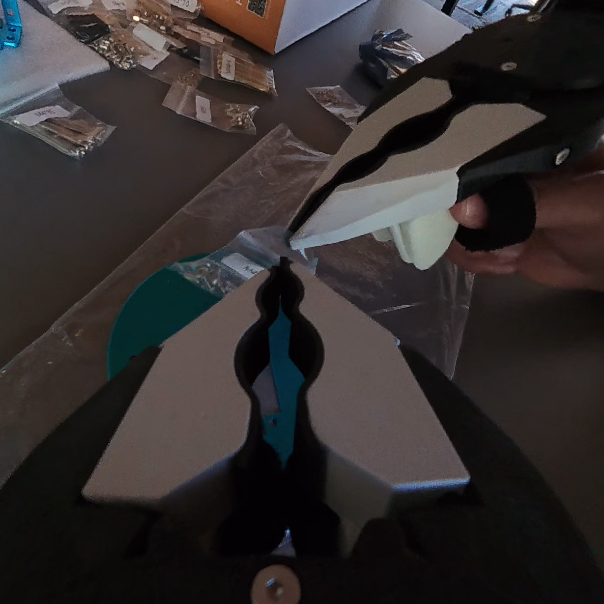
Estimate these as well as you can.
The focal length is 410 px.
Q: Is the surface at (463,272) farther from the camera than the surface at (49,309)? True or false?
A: true
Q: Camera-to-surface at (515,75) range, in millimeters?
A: 167 millimeters
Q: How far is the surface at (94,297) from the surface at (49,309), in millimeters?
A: 18 millimeters
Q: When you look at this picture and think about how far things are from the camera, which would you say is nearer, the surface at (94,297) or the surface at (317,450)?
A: the surface at (317,450)
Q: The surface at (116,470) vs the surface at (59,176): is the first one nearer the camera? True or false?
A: true
